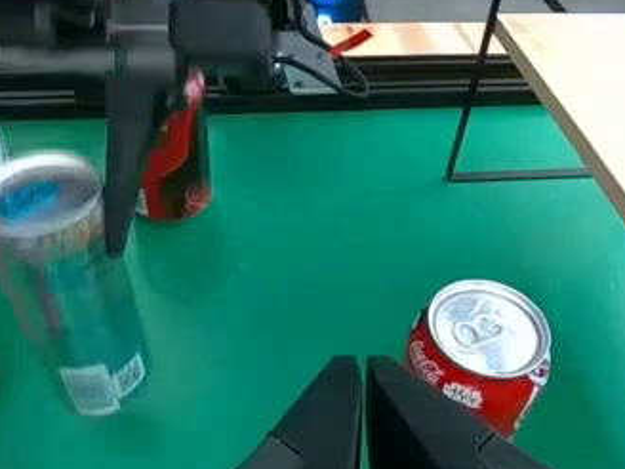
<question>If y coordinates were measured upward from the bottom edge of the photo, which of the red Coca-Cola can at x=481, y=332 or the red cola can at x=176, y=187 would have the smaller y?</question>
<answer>The red Coca-Cola can.</answer>
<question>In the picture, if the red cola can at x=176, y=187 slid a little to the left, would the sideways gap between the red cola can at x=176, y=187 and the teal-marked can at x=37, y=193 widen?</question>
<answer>No.</answer>
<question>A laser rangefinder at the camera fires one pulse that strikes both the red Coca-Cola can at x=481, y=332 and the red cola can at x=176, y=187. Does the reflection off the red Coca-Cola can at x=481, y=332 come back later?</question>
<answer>No.</answer>
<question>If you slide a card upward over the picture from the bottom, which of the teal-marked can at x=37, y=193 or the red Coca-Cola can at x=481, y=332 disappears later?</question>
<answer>The teal-marked can.</answer>
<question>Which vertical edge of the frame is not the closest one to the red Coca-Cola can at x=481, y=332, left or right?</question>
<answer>Left.</answer>
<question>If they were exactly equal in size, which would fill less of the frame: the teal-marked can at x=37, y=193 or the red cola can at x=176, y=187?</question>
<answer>The red cola can.</answer>
